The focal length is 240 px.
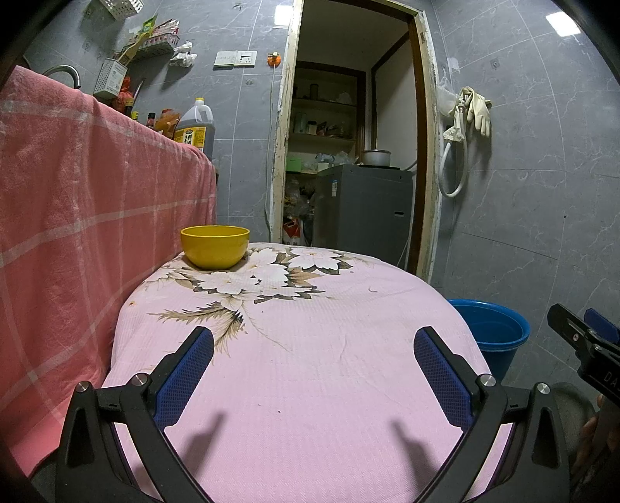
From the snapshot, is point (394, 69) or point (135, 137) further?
point (394, 69)

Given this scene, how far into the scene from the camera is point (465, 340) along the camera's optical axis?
0.228m

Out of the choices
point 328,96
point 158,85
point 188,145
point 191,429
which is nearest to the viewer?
point 191,429

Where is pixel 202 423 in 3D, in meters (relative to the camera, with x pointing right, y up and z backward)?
(-0.067, -0.101, -0.110)

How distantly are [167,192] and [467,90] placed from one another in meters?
1.185

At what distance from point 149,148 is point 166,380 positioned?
1.153 feet

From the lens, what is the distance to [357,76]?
6.007ft

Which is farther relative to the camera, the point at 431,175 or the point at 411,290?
the point at 431,175

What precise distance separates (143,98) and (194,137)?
0.451 metres

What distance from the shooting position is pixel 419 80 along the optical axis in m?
0.905

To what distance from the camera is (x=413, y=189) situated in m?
1.362

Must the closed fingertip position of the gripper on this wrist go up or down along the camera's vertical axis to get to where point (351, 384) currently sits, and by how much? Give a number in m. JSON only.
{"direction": "down", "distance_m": 0.059}

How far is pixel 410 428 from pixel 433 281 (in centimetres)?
110.6

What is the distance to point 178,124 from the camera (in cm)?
59.9

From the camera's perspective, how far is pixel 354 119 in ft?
6.549

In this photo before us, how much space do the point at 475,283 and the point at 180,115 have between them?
1322 millimetres

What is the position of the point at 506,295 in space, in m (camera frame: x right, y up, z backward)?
(0.749, -0.133, -0.679)

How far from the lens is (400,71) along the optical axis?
1.308 metres

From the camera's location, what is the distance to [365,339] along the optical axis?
0.218 metres

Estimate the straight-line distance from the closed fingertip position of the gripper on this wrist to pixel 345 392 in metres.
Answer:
0.069

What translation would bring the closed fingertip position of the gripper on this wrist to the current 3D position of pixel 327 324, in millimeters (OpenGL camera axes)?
(17, -31, -109)

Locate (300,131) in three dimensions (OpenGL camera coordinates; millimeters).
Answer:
(-97, 1201, -1975)

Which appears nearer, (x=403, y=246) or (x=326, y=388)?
(x=326, y=388)

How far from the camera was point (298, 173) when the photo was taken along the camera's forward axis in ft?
6.443

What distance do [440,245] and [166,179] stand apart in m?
1.114

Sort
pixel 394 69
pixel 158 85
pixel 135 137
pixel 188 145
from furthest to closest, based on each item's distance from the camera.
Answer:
pixel 394 69, pixel 158 85, pixel 188 145, pixel 135 137

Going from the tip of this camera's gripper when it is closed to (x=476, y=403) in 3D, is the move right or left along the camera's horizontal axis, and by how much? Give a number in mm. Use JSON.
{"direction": "right", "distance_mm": 55}
